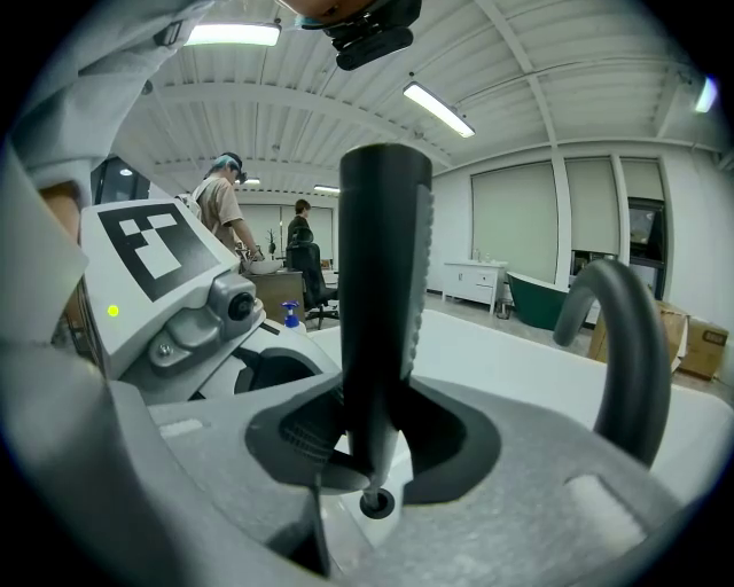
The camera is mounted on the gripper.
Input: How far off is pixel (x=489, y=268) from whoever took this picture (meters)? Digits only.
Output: 2.47
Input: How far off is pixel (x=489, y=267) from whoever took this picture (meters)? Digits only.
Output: 2.47
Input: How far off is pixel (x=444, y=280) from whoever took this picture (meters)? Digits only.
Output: 3.21
